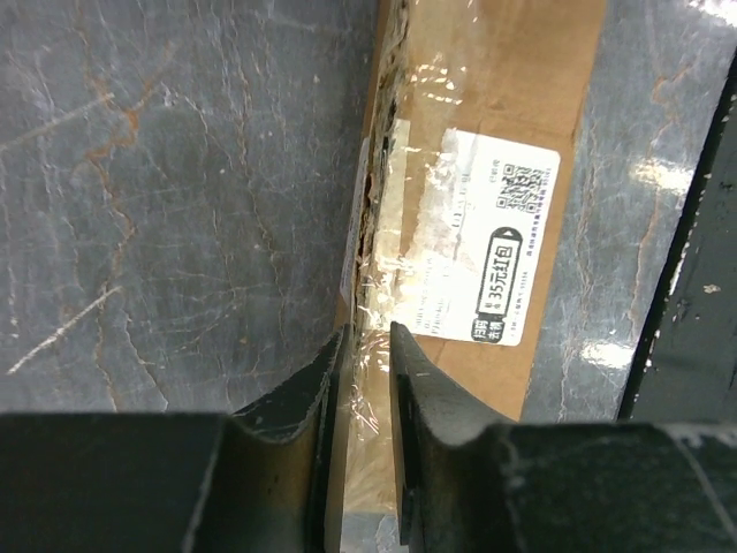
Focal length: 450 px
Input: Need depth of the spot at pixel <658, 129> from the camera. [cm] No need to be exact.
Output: Roughly 25 centimetres.
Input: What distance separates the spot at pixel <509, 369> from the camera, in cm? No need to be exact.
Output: Depth: 18 centimetres.
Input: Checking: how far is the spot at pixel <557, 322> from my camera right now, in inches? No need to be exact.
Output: The camera is 10 inches from the spot at pixel <557, 322>.
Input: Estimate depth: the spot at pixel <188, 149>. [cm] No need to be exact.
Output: Roughly 21 centimetres from the viewpoint.
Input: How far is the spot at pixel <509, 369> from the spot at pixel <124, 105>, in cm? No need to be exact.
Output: Roughly 20 centimetres in a straight line.
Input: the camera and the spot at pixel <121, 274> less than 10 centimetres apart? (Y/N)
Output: N
